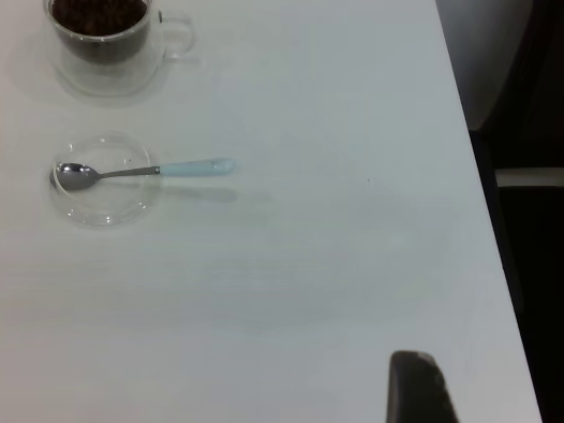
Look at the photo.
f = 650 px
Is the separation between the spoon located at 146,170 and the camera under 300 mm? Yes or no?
No.

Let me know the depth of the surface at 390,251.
532 mm.

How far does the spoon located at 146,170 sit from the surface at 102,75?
98 mm.

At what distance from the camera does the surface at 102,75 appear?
573 mm.

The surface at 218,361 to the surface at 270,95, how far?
256 mm.

